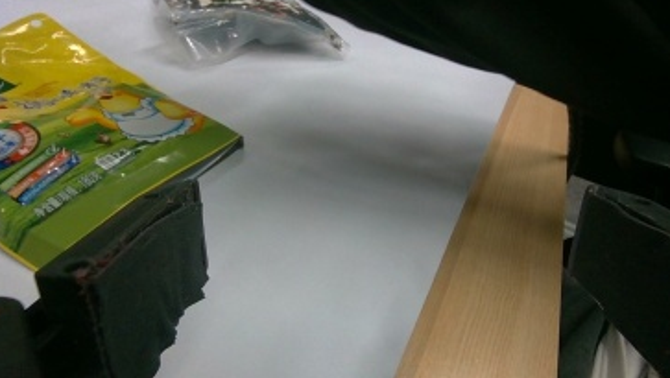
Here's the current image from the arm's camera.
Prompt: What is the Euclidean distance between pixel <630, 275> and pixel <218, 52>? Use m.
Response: 0.364

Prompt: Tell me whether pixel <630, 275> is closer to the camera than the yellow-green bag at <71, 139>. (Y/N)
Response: Y.

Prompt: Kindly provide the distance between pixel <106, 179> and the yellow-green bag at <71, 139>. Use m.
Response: 0.038

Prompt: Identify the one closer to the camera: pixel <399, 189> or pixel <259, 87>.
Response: pixel <399, 189>

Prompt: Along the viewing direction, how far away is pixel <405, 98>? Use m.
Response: 0.379

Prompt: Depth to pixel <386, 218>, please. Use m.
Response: 0.244

